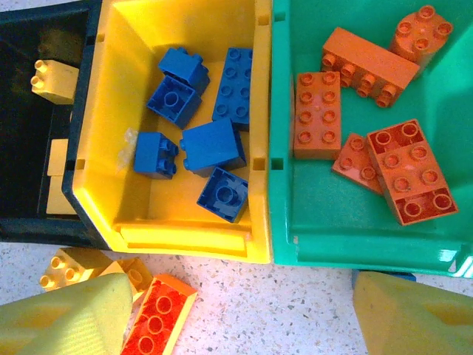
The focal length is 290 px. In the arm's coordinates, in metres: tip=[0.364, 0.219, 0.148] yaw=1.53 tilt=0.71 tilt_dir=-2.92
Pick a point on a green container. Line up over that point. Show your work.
Green container: at (329, 222)
Spot straight below the gripper: (274, 267)
Gap right in the image ≈ 0.039 m
Gap up in the image ≈ 0.031 m
Image right, in the arm's axes = (cos(yaw), sin(yaw)) = (cos(1.53), sin(1.53)) = (0.041, 0.999)
Image up, in the arm's axes = (-sin(yaw), cos(yaw)) = (-0.999, 0.041)
Move = gap right × image right + gap up × image up = 0.039 × (0.041, 0.999) + 0.031 × (-0.999, 0.041) = (-0.029, 0.040) m
New position = tip + move = (0.364, 0.219) + (-0.029, 0.040) = (0.335, 0.259) m
Distance to move = √((-0.029)² + 0.040²) = 0.049 m
Already lined up (within 0.02 m)? 0.049 ≥ 0.02, so no
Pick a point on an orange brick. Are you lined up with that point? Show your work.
Orange brick: at (318, 125)
Spot straight below the gripper: (274, 267)
Gap right in the image ≈ 0.034 m
Gap up in the image ≈ 0.096 m
Image right, in the arm's axes = (cos(yaw), sin(yaw)) = (cos(1.53), sin(1.53)) = (0.041, 0.999)
Image up, in the arm's axes = (-sin(yaw), cos(yaw)) = (-0.999, 0.041)
Move = gap right × image right + gap up × image up = 0.034 × (0.041, 0.999) + 0.096 × (-0.999, 0.041) = (-0.095, 0.038) m
New position = tip + move = (0.364, 0.219) + (-0.095, 0.038) = (0.269, 0.257) m
Distance to move = √((-0.095)² + 0.038²) = 0.102 m
Lined up (within 0.02 m)? 0.102 ≥ 0.02, so no
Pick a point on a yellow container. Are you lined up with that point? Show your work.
Yellow container: at (140, 214)
Spot straight below the gripper: (274, 267)
Gap right in the image ≈ -0.108 m
Gap up in the image ≈ 0.040 m
Image right, in the arm's axes = (cos(yaw), sin(yaw)) = (cos(1.53), sin(1.53)) = (0.041, 0.999)
Image up, in the arm's axes = (-sin(yaw), cos(yaw)) = (-0.999, 0.041)
Move = gap right × image right + gap up × image up = -0.108 × (0.041, 0.999) + 0.040 × (-0.999, 0.041) = (-0.044, -0.106) m
New position = tip + move = (0.364, 0.219) + (-0.044, -0.106) = (0.320, 0.113) m
Distance to move = √((-0.044)² + (-0.106)²) = 0.115 m
Lined up (within 0.02 m)? 0.115 ≥ 0.02, so no
